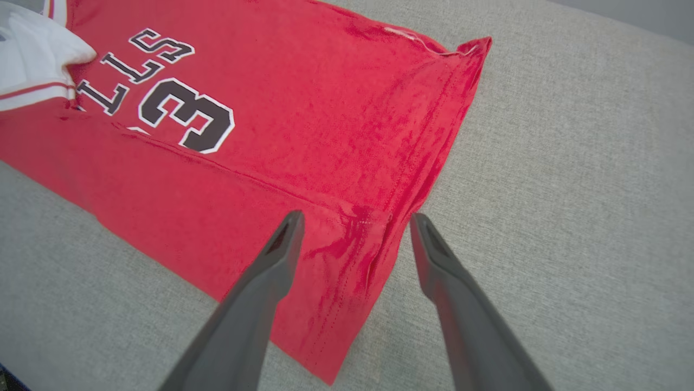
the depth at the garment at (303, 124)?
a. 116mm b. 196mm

b

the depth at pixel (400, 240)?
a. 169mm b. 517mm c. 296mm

a

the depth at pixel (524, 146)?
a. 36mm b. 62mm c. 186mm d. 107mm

c

